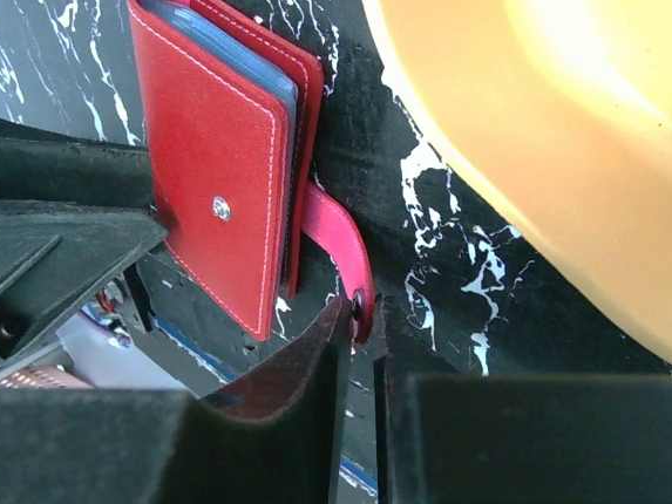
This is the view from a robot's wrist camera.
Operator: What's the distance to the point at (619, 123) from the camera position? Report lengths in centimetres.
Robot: I'd estimate 8.3 centimetres.
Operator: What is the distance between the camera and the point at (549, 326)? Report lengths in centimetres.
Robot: 12.8 centimetres, roughly.
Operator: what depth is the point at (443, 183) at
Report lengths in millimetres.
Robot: Roughly 131 millimetres from the viewpoint.
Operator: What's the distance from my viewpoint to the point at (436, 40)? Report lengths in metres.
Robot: The camera is 0.073 metres from the point at (436, 40).
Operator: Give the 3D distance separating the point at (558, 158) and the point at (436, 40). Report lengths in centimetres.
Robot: Roughly 2.6 centimetres in a straight line.
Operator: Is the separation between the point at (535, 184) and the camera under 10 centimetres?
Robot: Yes
